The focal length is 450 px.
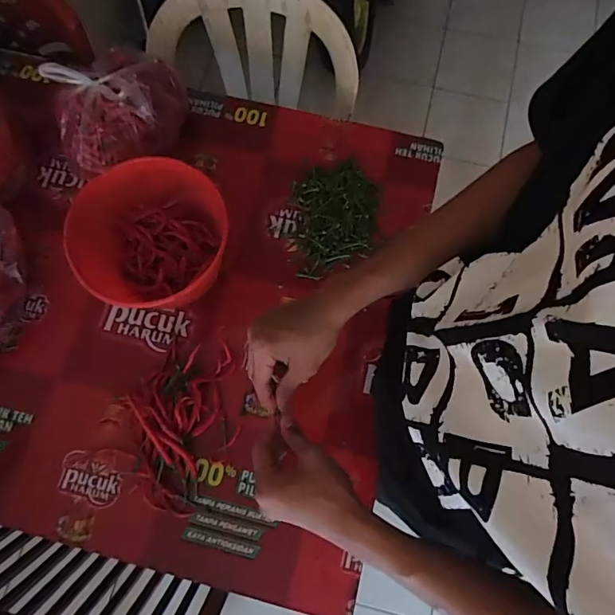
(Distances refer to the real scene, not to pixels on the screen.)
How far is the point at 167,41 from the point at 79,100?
1.009ft

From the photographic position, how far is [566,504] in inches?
8.88

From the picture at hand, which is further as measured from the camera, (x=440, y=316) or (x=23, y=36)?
(x=23, y=36)

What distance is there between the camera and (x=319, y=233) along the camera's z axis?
0.775 meters

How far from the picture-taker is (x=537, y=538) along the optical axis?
0.241 metres

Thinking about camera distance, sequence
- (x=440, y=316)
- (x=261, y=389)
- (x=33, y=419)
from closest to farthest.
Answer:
(x=440, y=316) → (x=261, y=389) → (x=33, y=419)

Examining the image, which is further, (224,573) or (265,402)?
(224,573)

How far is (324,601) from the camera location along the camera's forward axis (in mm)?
632

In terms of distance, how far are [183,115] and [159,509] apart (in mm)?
650

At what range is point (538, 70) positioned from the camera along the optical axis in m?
1.831

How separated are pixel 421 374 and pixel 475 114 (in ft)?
5.756

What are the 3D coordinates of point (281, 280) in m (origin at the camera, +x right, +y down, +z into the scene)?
(-0.044, -0.047, 0.773)

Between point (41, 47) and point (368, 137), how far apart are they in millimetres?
769

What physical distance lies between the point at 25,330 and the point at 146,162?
353 mm

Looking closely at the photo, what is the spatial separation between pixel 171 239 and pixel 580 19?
205.0 cm

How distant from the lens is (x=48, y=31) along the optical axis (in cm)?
96.6

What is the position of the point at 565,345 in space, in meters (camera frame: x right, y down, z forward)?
(0.128, 0.019, 0.224)

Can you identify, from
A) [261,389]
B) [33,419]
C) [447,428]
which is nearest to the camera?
[447,428]

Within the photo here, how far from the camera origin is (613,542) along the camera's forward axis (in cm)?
19.6

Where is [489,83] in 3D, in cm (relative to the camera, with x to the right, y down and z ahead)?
(73.6, -90.7, 183.0)

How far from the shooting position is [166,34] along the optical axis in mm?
930

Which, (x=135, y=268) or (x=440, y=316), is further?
(x=135, y=268)

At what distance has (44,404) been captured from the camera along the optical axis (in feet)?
2.383
